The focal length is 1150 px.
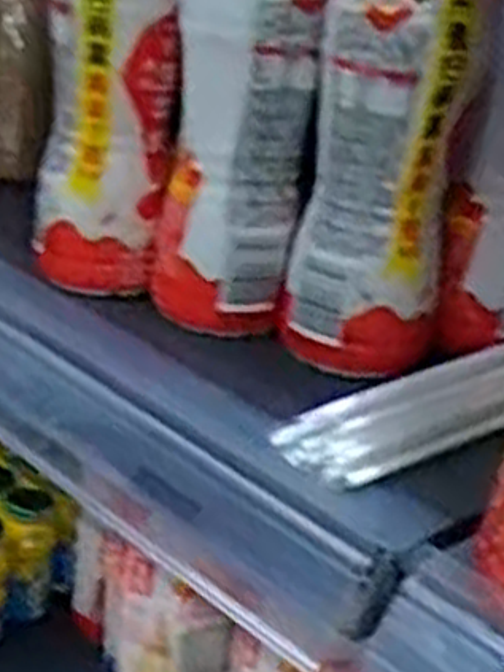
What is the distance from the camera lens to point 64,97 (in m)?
0.502

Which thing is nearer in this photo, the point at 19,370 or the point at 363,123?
the point at 363,123

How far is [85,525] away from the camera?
810 millimetres

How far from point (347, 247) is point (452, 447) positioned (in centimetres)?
9.9

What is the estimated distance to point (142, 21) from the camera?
1.606ft

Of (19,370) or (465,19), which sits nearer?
(465,19)

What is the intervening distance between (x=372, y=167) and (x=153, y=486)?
0.639 ft

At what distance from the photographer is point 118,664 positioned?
663mm

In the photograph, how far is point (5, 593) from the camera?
78.1 centimetres

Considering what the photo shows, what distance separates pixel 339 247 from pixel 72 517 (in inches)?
15.91

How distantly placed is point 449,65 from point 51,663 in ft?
1.702

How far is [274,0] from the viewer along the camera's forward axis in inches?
17.96

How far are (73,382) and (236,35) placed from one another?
0.180 meters

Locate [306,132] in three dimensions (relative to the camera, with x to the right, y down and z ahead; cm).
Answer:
(2.2, -8.4, 48.9)

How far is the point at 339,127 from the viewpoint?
45.8 cm

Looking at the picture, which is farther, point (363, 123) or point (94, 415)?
point (94, 415)

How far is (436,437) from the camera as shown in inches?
16.19

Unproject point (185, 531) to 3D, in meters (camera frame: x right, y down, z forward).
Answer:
(-0.033, 0.095, 0.553)

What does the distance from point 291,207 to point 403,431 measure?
0.137m

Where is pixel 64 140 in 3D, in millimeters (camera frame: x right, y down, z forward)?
(-83, -85, 511)

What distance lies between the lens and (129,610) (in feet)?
2.082
